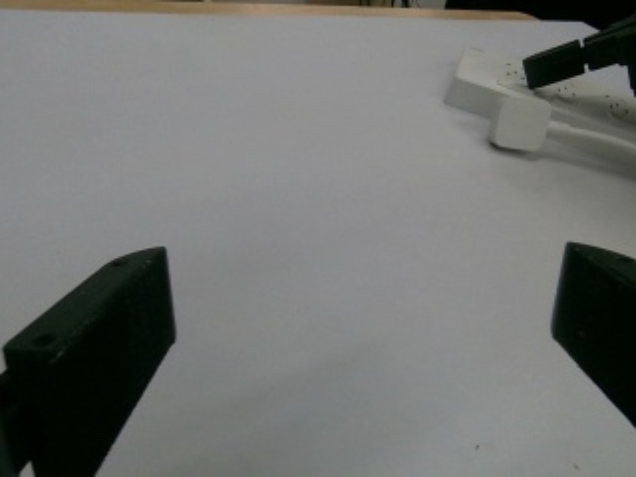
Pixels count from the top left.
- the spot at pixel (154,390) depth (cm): 15
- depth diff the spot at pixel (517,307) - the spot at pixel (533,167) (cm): -10
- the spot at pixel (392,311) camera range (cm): 19
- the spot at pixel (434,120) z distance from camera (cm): 33
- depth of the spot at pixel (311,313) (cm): 19
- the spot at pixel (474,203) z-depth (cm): 26
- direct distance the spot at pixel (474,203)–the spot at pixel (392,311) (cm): 11
